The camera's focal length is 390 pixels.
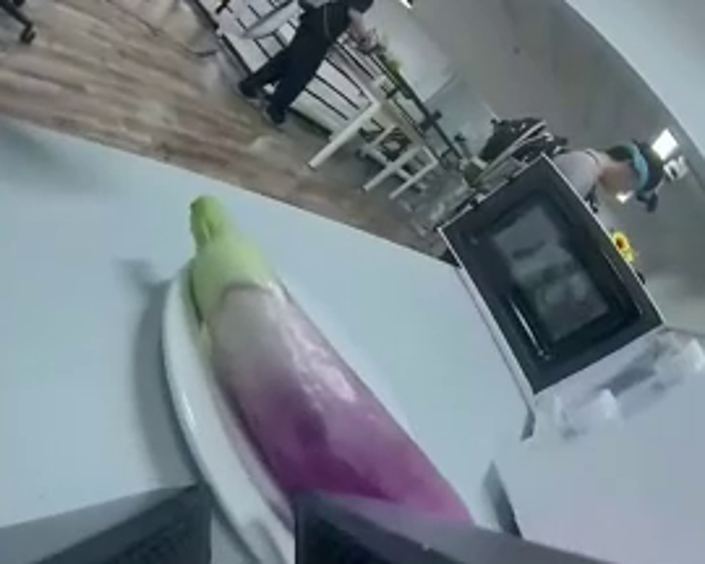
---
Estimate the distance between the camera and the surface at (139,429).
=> 10.7 centimeters or so.
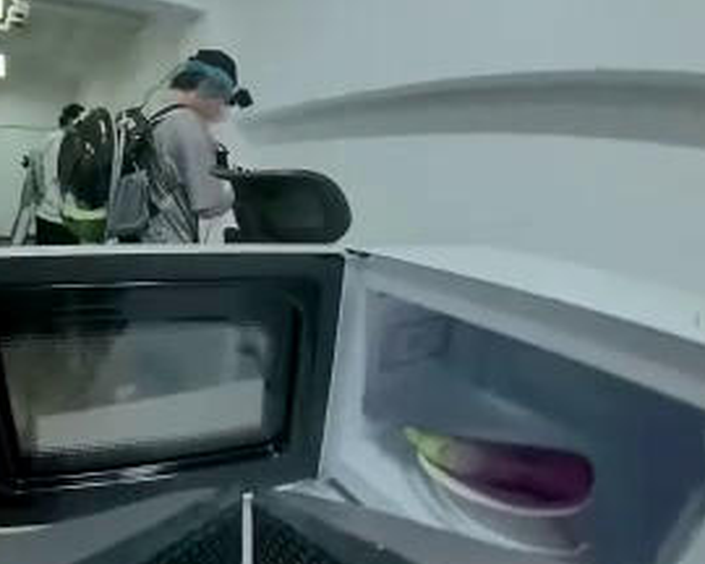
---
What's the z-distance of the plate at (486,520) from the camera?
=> Approximately 30.8 centimeters.
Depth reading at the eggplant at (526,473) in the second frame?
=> The camera is 32.0 centimeters from the eggplant at (526,473) in the second frame.
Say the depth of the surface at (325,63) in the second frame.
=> About 167.4 centimeters from the camera.
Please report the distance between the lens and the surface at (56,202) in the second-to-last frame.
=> Its depth is about 12.7 centimeters.
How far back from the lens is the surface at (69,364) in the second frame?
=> 23.7 centimeters from the camera.
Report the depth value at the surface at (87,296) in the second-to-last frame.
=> 11.9 centimeters or so.
